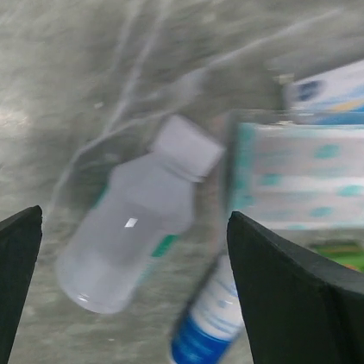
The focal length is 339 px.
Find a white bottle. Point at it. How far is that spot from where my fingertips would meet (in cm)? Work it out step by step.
Where the fingertips would meet: at (133, 216), depth ~ 14.9 cm
White bottle: at (127, 248), depth ~ 15.6 cm
Ahead = object depth - fingertip depth = 15.6 - 14.9 = 0.7 cm
Right of the fingertips ~ -0.3 cm
Down from the fingertips ~ 1.6 cm
Total distance = sqrt(ahead**2 + right**2 + down**2) = sqrt(0.7**2 + (-0.3)**2 + 1.6**2) = 1.8 cm
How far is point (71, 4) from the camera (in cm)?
15.1
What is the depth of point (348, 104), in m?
0.175
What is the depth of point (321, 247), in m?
0.220
